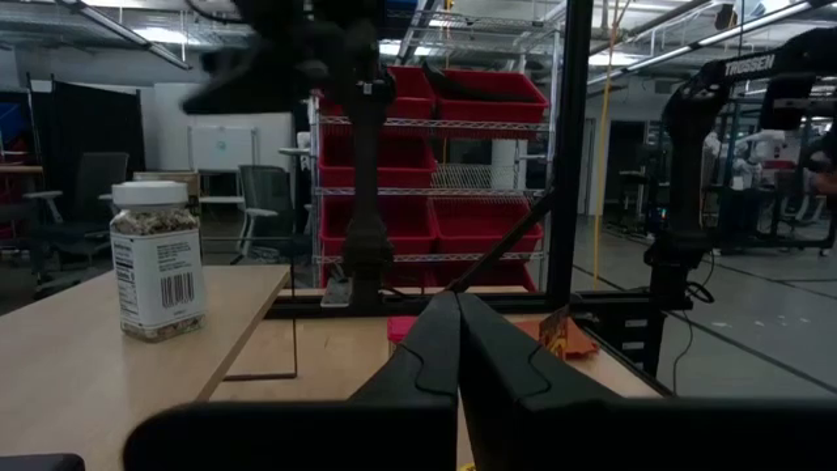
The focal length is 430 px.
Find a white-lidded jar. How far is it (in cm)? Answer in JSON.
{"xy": [154, 237], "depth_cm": 28.0}
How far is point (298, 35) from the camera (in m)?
0.34
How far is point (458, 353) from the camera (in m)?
0.07
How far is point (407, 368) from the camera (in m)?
0.07
